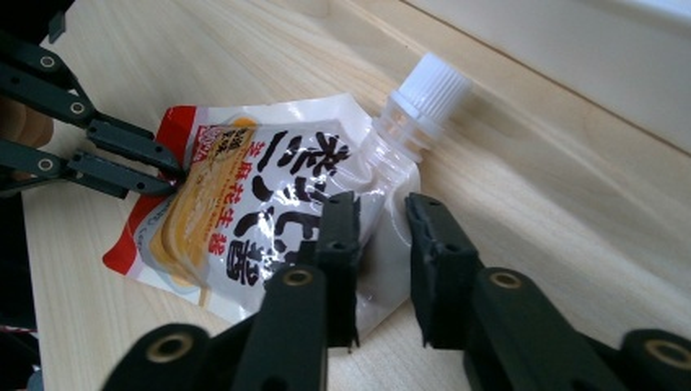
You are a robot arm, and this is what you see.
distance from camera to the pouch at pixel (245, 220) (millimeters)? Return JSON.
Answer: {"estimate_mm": 126}
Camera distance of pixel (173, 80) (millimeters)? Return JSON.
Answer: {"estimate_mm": 223}
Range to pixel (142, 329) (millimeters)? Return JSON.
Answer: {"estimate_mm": 161}
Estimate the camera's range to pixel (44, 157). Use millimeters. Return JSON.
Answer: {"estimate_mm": 148}
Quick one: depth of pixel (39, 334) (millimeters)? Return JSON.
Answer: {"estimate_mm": 197}
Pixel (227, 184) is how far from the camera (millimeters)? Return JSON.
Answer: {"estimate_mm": 138}
